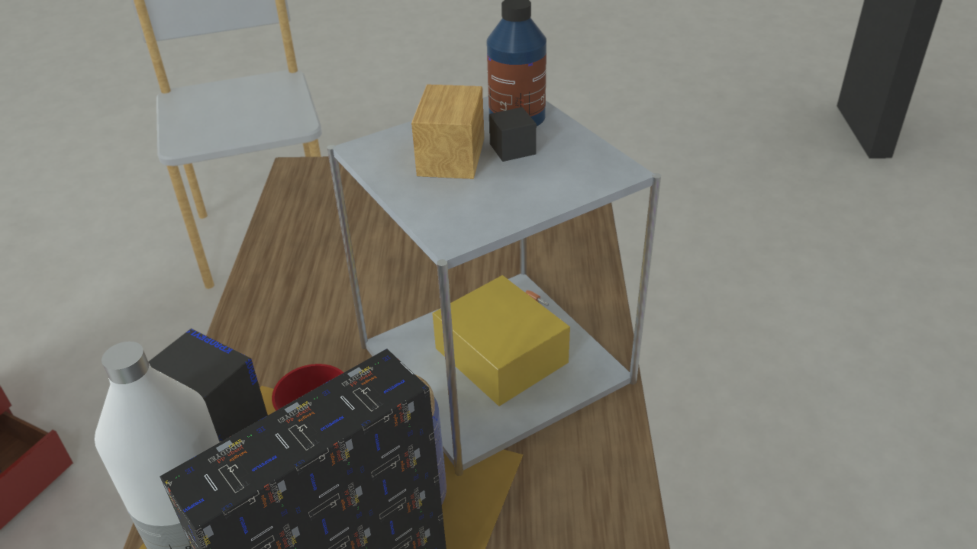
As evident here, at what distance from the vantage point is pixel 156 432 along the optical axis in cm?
65.7

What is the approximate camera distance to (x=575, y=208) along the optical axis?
31.48 inches

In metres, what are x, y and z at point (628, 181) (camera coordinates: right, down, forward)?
(0.137, -0.091, 0.833)

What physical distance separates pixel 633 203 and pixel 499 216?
2.096 m

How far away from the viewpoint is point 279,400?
3.042ft

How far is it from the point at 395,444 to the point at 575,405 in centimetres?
37.3

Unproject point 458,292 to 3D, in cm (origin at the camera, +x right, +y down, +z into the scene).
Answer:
(-4.1, 2.5, 116.4)

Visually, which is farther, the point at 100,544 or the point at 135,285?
the point at 135,285

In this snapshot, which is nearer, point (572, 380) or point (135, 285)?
point (572, 380)

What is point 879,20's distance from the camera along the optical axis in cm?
289.3

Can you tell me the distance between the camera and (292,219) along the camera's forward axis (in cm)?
130.6

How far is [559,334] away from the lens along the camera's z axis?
3.263 feet

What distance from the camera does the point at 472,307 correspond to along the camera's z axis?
40.56 inches

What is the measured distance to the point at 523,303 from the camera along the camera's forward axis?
1.033 meters

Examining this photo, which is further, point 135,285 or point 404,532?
point 135,285

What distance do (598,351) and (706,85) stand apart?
8.731 ft

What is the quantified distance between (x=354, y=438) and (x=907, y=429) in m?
1.843
